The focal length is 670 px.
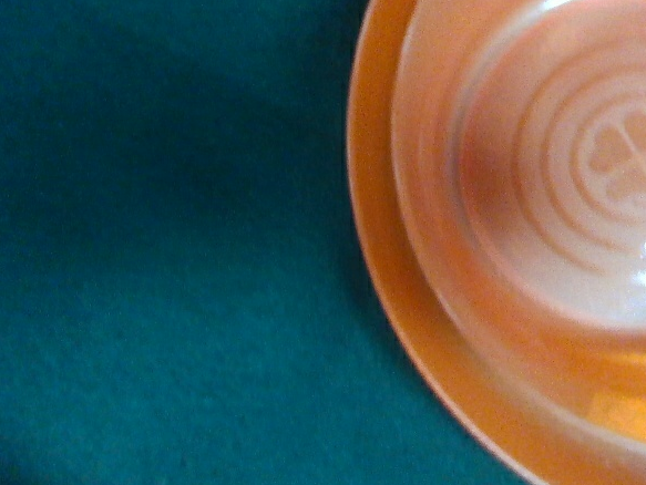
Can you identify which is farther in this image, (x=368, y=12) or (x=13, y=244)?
(x=13, y=244)

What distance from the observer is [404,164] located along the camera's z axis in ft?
0.519

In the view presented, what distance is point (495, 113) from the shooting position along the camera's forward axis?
162 mm

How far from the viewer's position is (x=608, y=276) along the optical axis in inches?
6.34

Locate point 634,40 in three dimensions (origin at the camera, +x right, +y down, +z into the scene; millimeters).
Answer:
(74, -48, 161)

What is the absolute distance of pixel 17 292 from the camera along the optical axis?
170 mm

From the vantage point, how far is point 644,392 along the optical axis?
0.516ft

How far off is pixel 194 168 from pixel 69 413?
6.8cm

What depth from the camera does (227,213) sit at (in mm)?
167

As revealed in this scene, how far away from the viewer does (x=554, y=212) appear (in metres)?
0.162

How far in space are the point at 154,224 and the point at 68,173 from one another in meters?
0.025

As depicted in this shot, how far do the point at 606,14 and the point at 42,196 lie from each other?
0.472ft

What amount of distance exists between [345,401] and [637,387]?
0.069 m

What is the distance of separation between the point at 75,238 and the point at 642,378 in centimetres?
14.0

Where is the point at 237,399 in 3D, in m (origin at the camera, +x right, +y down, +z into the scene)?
(-0.021, 0.039, 0.167)

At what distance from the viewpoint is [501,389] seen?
0.156m

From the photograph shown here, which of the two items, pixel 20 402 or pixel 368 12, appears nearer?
pixel 368 12

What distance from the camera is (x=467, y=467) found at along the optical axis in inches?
6.47

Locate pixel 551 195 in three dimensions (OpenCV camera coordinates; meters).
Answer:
(0.055, -0.011, 0.162)

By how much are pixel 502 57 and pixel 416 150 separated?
3.1 centimetres
